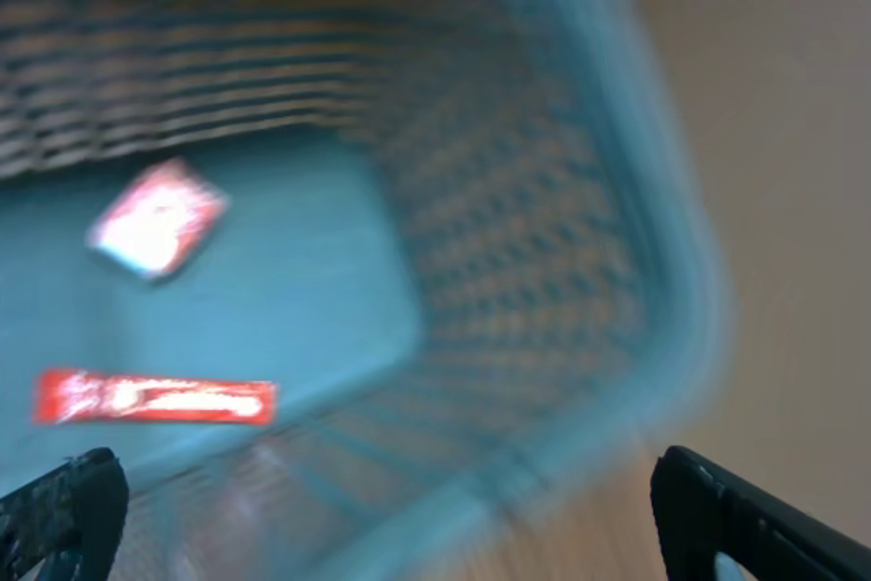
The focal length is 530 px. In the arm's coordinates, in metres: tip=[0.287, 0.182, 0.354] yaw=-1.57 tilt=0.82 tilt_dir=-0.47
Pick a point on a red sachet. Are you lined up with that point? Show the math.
Red sachet: pixel (79, 396)
Going straight down, the gripper lands at: (194, 435)
Error right in the picture ≈ -0.078 m
Error up in the picture ≈ 0.025 m
Picture right, in the arm's axes = (cos(yaw), sin(yaw)) = (cos(-1.57), sin(-1.57)) = (0.001, -1.000)
Picture up, in the arm's axes = (-sin(yaw), cos(yaw)) = (1.000, 0.001)
Move = error right × picture right + error up × picture up = -0.078 × (0.001, -1.000) + 0.025 × (1.000, 0.001) = (0.025, 0.078) m
New position = tip + move = (0.287, 0.182) + (0.025, 0.078) = (0.312, 0.260) m
Distance to move = √(0.025² + 0.078²) = 0.082 m
Lined up (within 0.02 m)? 0.082 ≥ 0.02, so no
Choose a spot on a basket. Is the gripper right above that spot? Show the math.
Basket: pixel (452, 273)
Going straight down, the gripper lands at: (194, 435)
Error right in the picture ≈ 0.176 m
Error up in the picture ≈ 0.129 m
Picture right, in the arm's axes = (cos(yaw), sin(yaw)) = (cos(-1.57), sin(-1.57)) = (0.001, -1.000)
Picture up, in the arm's axes = (-sin(yaw), cos(yaw)) = (1.000, 0.001)
Move = error right × picture right + error up × picture up = 0.176 × (0.001, -1.000) + 0.129 × (1.000, 0.001) = (0.129, -0.176) m
New position = tip + move = (0.287, 0.182) + (0.129, -0.176) = (0.416, 0.006) m
Distance to move = √(0.129² + (-0.176)²) = 0.218 m
Lined up (within 0.02 m)? 0.218 ≥ 0.02, so no
